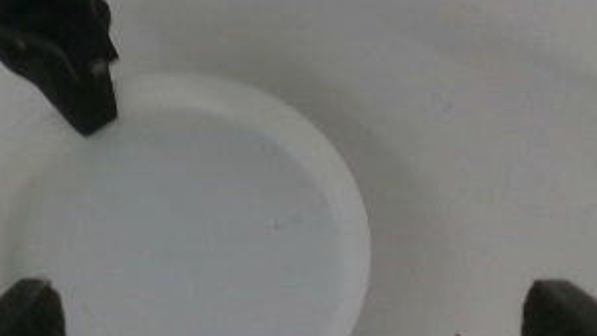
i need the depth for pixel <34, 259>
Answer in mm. It's roughly 464 millimetres from the lens.
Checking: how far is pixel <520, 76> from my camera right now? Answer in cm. The camera is 56.6 centimetres from pixel <520, 76>.
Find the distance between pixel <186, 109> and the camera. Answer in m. Pixel <186, 109> sits about 0.526 metres away.
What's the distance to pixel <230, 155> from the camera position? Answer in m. It's roughly 0.509 metres from the lens.
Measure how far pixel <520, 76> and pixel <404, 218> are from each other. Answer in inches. 5.3 inches or so.
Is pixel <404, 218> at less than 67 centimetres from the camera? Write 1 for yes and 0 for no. 1
